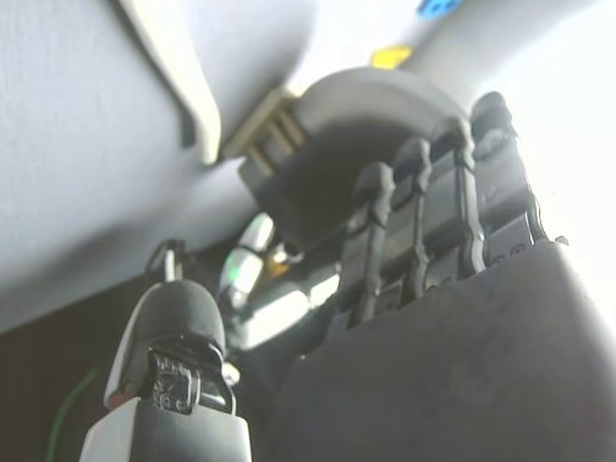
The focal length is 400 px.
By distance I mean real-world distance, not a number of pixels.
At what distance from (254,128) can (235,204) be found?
26.2 centimetres

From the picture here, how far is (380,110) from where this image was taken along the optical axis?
309 millimetres

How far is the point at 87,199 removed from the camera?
0.372 metres

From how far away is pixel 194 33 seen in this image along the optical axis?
0.242 m

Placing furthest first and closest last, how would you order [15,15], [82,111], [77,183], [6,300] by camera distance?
1. [6,300]
2. [77,183]
3. [82,111]
4. [15,15]

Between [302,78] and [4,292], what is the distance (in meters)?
0.403

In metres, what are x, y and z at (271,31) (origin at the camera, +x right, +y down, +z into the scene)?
(-0.024, -0.136, 0.275)

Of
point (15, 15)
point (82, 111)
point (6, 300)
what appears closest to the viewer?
point (15, 15)

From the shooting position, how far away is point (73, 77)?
232 millimetres

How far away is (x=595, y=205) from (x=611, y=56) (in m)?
0.166

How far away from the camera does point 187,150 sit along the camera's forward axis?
0.380 metres

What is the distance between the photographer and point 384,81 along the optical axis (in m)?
0.303

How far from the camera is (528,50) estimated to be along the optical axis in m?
0.348

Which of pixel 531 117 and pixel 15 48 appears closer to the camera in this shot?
pixel 15 48

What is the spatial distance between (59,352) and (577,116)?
29.76 inches

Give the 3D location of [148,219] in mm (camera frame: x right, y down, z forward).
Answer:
(-183, -14, 492)

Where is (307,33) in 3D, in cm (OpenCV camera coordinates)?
(0.0, -14.6, 29.6)

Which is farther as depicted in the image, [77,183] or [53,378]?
[53,378]

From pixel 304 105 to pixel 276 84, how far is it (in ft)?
0.094

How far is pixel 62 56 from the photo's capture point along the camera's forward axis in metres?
0.215

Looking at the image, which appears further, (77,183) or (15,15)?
(77,183)

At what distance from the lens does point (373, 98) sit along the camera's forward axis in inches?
12.19

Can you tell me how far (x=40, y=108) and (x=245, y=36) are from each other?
0.125 meters
